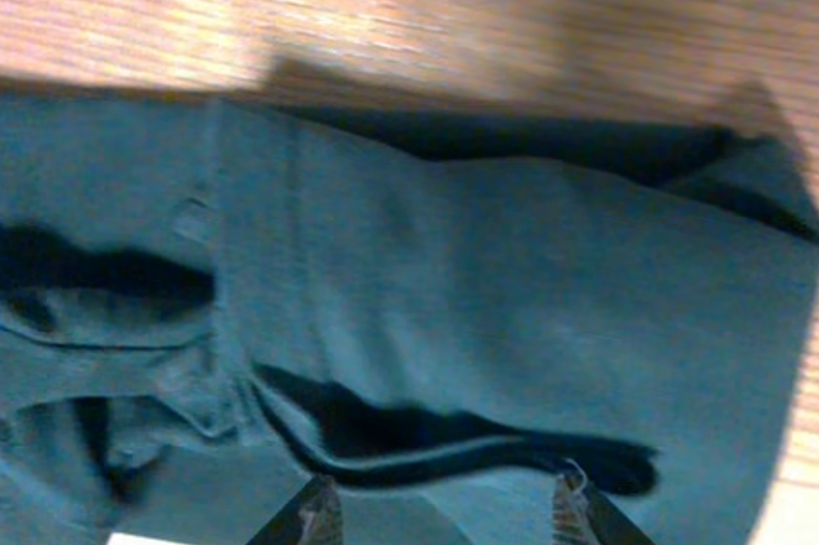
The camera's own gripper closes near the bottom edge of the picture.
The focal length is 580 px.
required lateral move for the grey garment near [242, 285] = Left
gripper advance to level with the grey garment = 6.2 cm
